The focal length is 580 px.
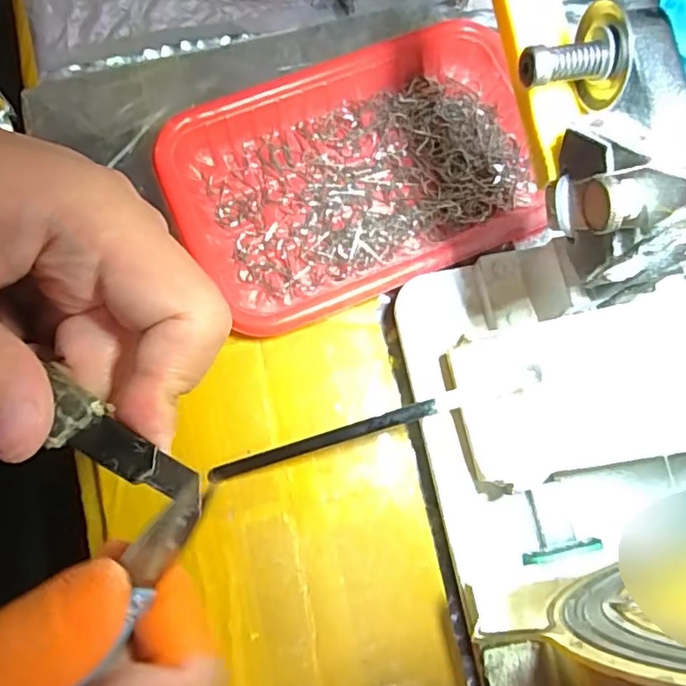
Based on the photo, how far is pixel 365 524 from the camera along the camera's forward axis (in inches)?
8.98

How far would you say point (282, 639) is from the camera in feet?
0.718

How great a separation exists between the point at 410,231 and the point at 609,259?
12.8 centimetres

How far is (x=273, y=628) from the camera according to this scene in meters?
0.220

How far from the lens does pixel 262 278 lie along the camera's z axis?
251 mm

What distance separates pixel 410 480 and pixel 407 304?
0.234 ft

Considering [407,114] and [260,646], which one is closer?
[260,646]

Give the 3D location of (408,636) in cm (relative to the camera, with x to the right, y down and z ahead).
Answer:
(2.5, 11.1, 22.0)

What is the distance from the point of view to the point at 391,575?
224 mm

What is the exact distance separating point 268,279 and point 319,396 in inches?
2.19

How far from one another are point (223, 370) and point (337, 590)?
0.098 metres

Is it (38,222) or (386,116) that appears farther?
(386,116)

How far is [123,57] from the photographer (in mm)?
285

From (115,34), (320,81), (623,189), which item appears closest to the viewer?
(623,189)

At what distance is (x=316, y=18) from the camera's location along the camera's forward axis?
292 mm

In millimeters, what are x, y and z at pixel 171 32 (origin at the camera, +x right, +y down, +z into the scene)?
(-85, -153, 287)

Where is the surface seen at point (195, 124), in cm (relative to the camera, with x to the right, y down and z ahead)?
(-6.3, -9.4, 25.1)

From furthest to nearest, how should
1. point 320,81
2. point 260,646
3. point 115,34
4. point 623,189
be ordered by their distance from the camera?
point 115,34 > point 320,81 > point 260,646 > point 623,189

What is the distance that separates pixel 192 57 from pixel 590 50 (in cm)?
20.8

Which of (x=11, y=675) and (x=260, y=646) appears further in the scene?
(x=260, y=646)

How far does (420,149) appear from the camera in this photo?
10.48 inches

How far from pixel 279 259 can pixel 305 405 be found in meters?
0.065

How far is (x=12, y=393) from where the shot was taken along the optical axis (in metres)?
0.140
